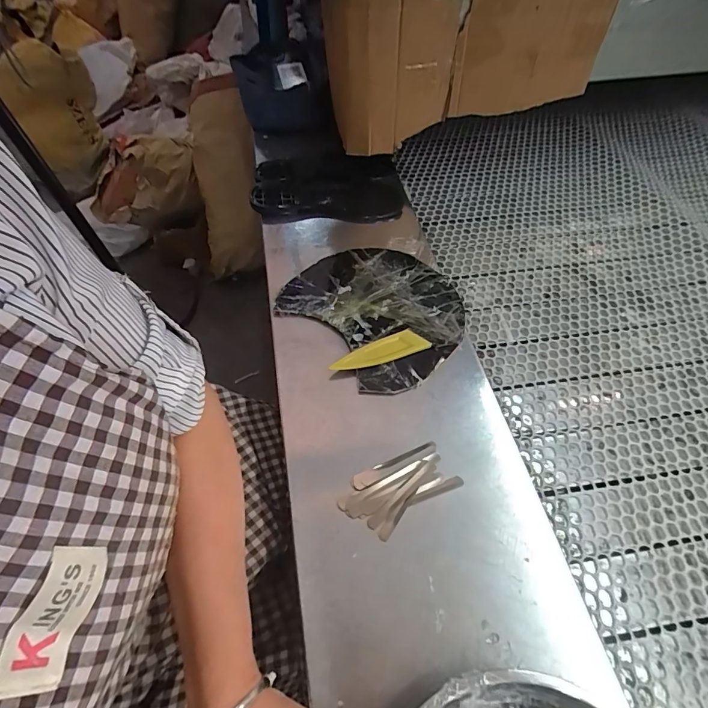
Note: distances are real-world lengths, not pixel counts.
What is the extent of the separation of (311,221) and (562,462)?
0.488m

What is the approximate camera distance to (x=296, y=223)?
65.0 cm

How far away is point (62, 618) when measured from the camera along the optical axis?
0.199 m

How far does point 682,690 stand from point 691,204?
0.751 metres

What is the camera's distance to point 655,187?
30.07 inches

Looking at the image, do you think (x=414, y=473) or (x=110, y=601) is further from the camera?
(x=414, y=473)

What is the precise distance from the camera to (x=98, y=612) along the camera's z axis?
0.701 feet

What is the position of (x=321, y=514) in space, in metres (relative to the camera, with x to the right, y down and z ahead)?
(-0.032, 0.155, 0.399)

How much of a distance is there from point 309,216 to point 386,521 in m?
0.475

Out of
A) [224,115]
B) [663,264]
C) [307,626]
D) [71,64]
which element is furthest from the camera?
[71,64]

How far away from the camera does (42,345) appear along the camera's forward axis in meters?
0.188

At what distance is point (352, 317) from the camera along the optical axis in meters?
0.534

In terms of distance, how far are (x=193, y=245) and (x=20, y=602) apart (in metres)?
1.620

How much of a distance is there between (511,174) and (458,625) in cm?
74.0

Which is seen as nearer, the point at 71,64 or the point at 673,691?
the point at 673,691

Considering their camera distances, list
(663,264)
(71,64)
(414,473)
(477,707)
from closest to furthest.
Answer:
(477,707) < (414,473) < (663,264) < (71,64)

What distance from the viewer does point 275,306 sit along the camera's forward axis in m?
0.541

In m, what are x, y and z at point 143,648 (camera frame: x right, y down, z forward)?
(-0.163, 0.229, 0.320)

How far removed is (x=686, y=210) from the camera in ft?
2.404

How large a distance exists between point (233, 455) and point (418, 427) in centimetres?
20.3

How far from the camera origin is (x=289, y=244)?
634mm

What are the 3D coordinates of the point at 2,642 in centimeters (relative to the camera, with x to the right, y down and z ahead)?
(-15.6, 12.8, 18.2)
